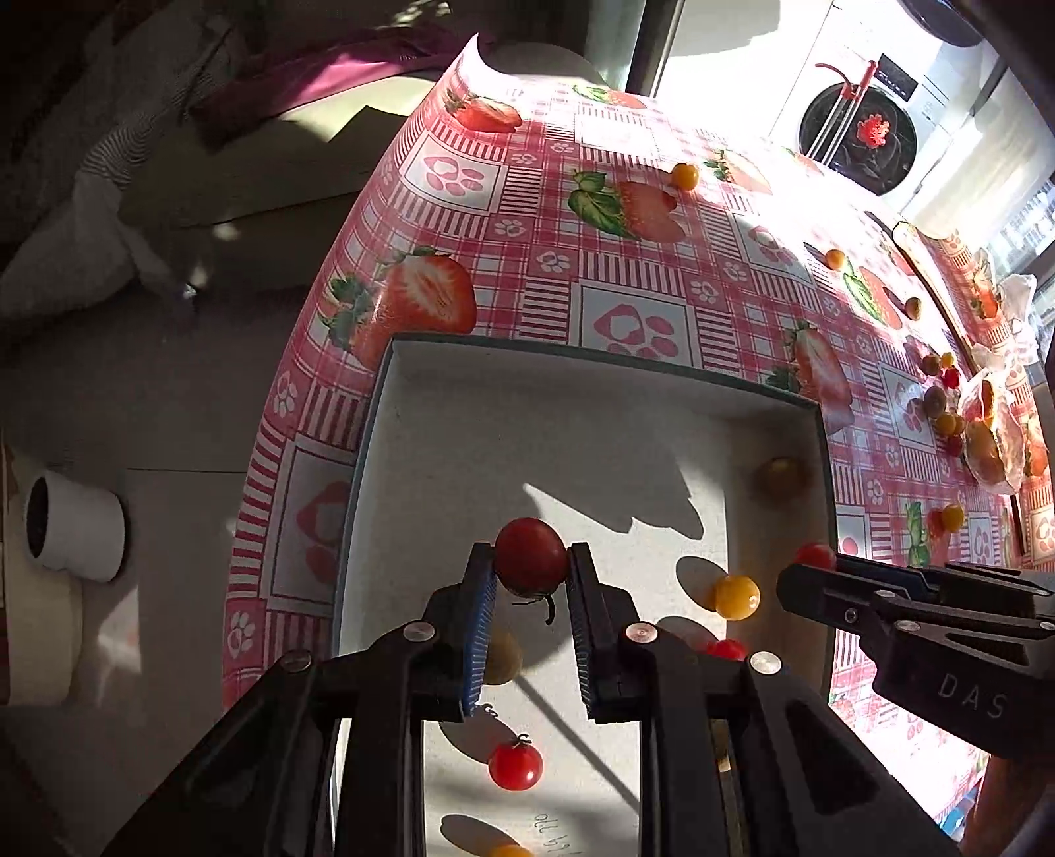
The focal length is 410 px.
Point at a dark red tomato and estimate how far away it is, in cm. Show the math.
Location: (529, 554)
Opposite edges: (531, 517), (531, 598)
Apparent size = 598 − 517 = 81 px
Physical size ≈ 2.4 cm
Distance = focal length × physical size ÷ apparent size = 410 × 2.4 ÷ 81 = 12.1 cm
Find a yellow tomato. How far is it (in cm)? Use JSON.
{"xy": [737, 597], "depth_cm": 15.5}
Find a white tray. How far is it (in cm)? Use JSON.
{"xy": [592, 420], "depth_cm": 19.2}
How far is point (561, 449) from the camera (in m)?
0.186
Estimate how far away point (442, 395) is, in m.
0.187
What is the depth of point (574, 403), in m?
0.193
